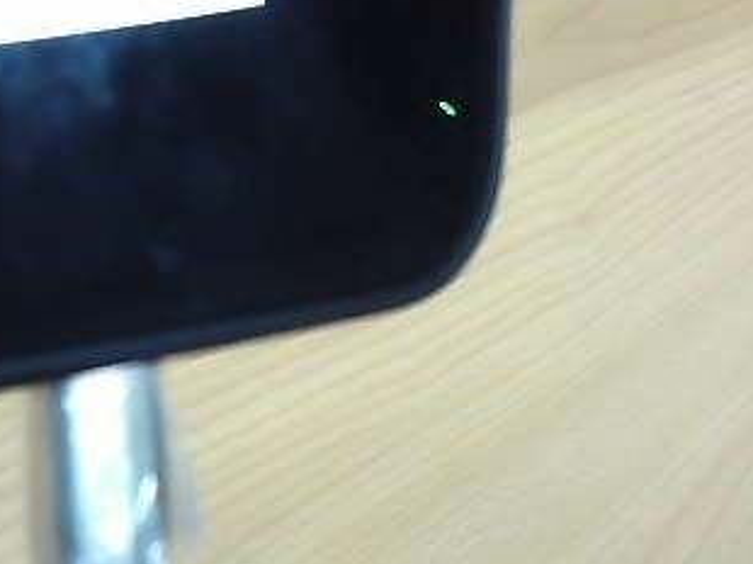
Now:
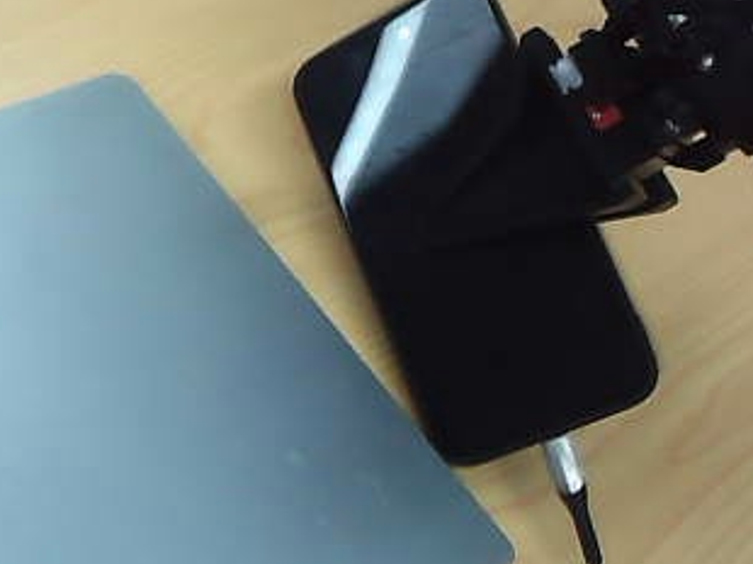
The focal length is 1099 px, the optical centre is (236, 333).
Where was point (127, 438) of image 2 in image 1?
out of view
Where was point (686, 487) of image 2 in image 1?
[559, 72]
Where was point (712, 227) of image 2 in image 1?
out of view
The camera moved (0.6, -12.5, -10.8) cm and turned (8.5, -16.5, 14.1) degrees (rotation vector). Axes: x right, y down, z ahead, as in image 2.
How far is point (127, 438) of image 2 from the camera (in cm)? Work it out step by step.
In image 1: out of view, so can't triangulate
Depth ≈ 33.7 cm
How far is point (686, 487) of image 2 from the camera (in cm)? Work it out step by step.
In image 1: (559, 72)
Lens distortion: small
With the camera's turn undone = (559, 72) rotated by (-8.5, 16.5, -14.1) degrees = (861, 98)
Disparity in y = 98 - 487 = -389 px
Pixels from centre = 98 - 333 = -235 px
Depth = (focal length · move down - pixels from centre · move ahead) / disparity = (1099 · (-12.5) - (-235) · (-10.8)) / (-389) = (-13737.5 - 2538) / (-389) = -16275.5 / (-389) = 41.8 cm
